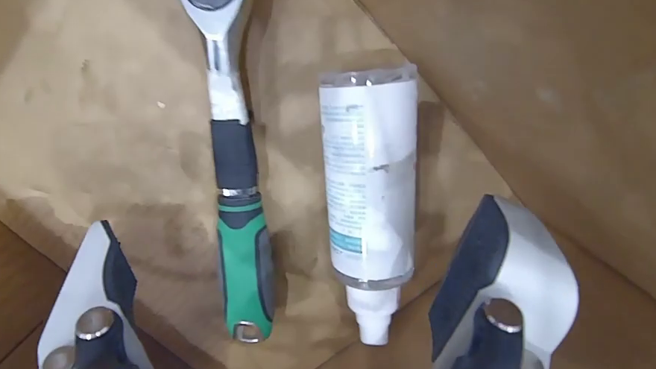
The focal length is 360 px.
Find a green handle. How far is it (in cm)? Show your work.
Position in the image: (243, 240)
Edges: (220, 270), (273, 267)
Apparent span = sqrt((273 - 220)^2 + (270 - 267)^2) = 53 px
Actual span ≈ 2.8 cm
Distance from the camera = focal length * actual span / apparent span = 360 * 2.8 / 53 = 19.0 cm
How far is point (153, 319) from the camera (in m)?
0.241
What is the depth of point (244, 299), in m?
0.200
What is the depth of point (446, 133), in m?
0.189
